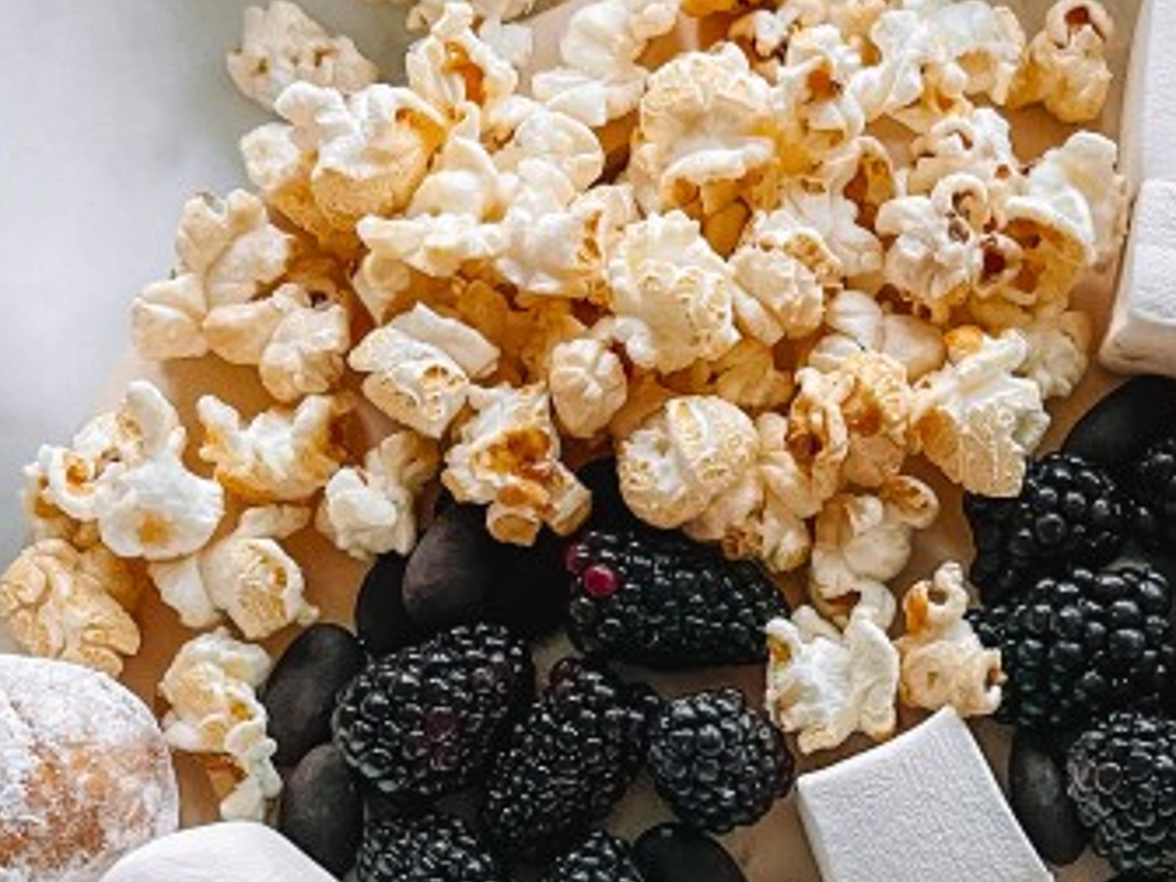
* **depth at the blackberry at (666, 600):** 0.44 meters
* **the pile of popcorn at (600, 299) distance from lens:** 0.44 meters
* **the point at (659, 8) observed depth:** 0.44 meters
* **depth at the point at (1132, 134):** 0.44 meters
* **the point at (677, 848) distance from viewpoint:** 0.44 meters
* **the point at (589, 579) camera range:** 0.44 meters
